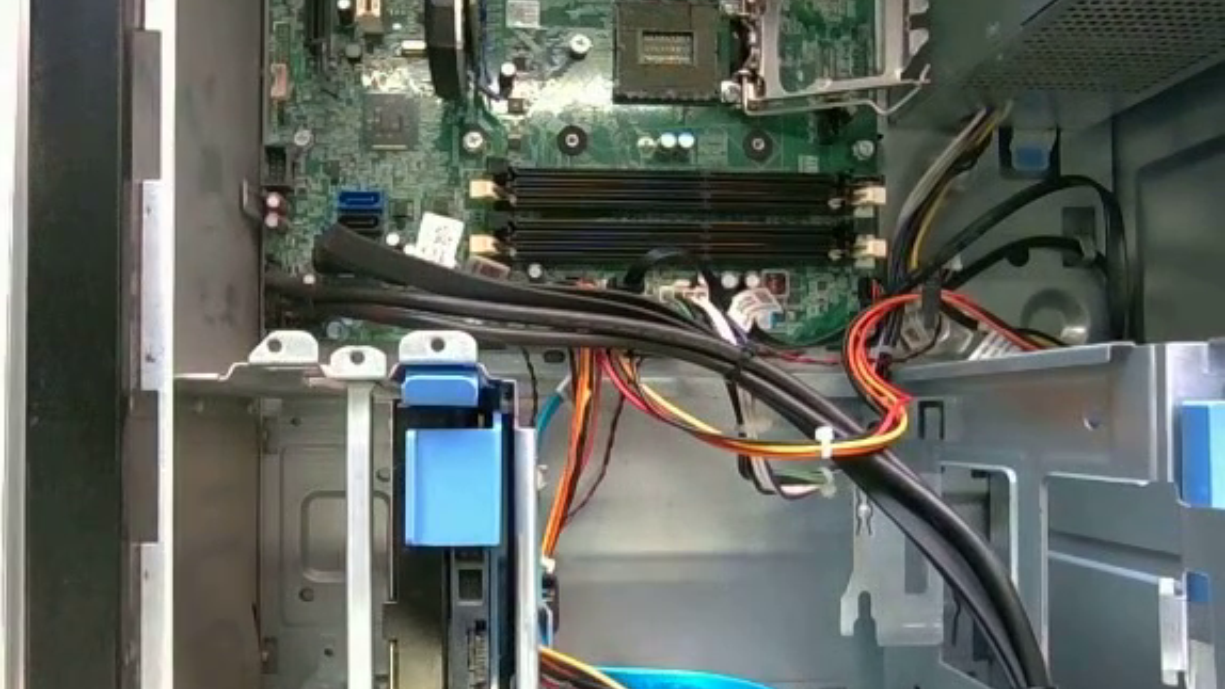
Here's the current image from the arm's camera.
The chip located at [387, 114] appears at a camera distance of 32.9 cm.
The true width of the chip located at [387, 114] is 2.1 cm.
